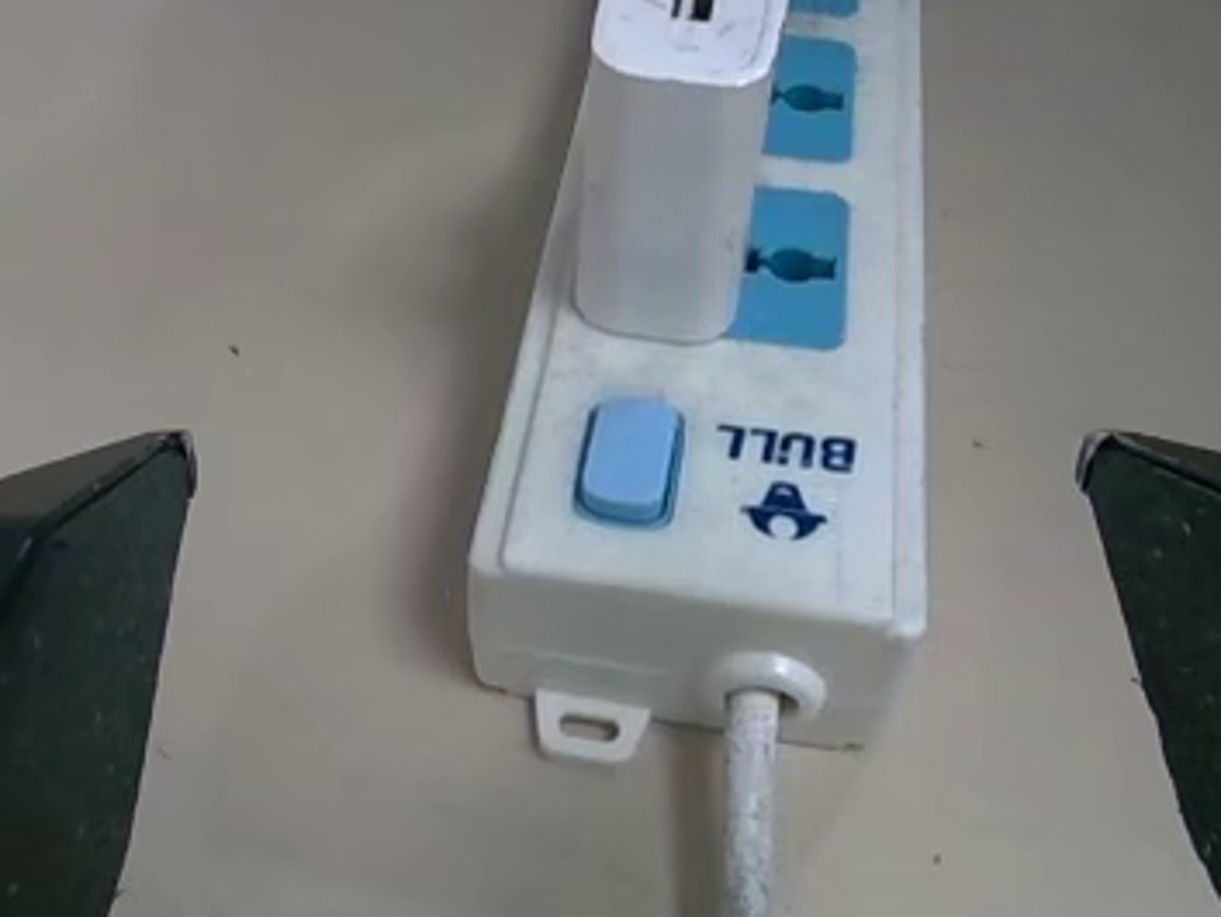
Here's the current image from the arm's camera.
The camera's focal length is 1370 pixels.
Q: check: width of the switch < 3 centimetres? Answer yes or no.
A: Yes.
